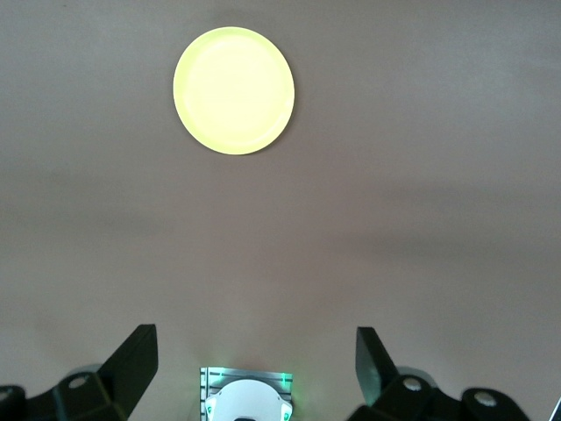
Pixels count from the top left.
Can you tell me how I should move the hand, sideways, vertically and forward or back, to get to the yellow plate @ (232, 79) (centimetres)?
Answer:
Left 6.2 centimeters, up 22.0 centimeters and forward 38.5 centimeters.
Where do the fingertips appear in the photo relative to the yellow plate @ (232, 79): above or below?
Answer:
Below.
